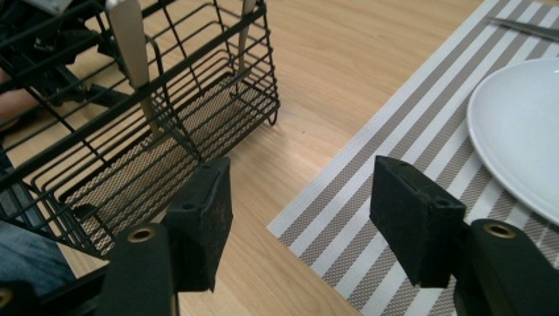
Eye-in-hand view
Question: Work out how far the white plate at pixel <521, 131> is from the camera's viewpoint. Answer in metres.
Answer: 0.259m

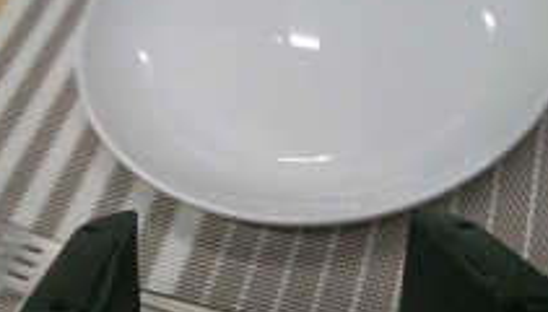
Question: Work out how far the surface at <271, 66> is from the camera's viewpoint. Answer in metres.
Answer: 0.252m

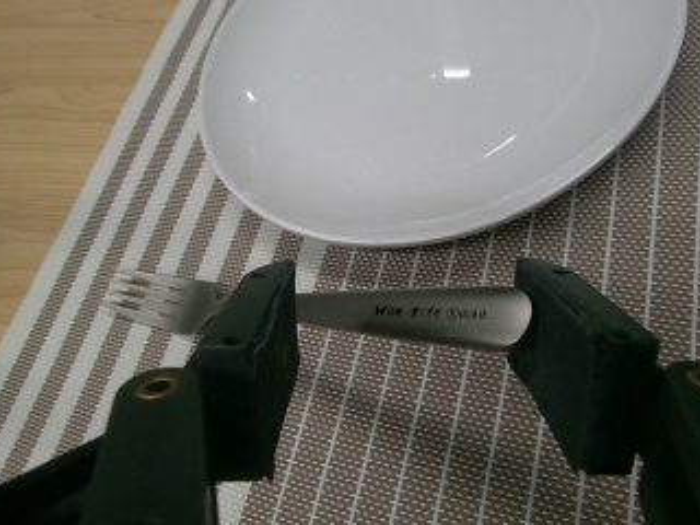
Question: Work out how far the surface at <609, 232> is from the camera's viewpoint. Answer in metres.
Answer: 0.157m

